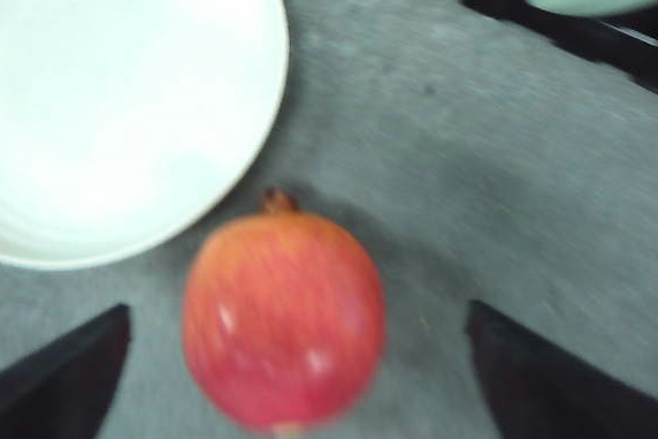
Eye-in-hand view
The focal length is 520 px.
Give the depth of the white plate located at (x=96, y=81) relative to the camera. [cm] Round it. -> 27 centimetres
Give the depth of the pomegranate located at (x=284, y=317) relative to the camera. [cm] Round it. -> 16 centimetres
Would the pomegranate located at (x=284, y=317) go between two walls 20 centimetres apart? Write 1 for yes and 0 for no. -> 1
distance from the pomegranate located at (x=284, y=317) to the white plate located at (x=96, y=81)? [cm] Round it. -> 18 centimetres
